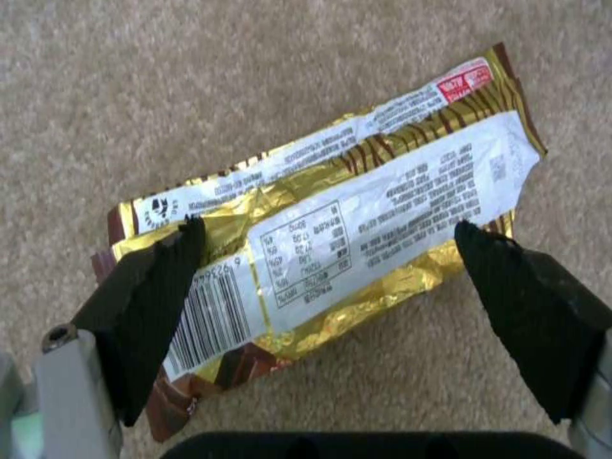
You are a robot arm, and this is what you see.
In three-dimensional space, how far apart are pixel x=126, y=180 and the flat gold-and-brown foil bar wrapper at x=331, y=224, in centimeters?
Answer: 9.2 centimeters
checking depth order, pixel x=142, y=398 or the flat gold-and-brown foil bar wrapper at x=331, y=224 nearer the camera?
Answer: Pixel x=142, y=398
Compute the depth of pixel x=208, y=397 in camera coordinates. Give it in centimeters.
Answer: 12.7 centimeters
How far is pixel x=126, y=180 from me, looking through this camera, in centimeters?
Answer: 13.7 centimeters
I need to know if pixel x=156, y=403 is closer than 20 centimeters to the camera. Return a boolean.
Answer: True
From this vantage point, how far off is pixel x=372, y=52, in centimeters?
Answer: 16.1 centimeters
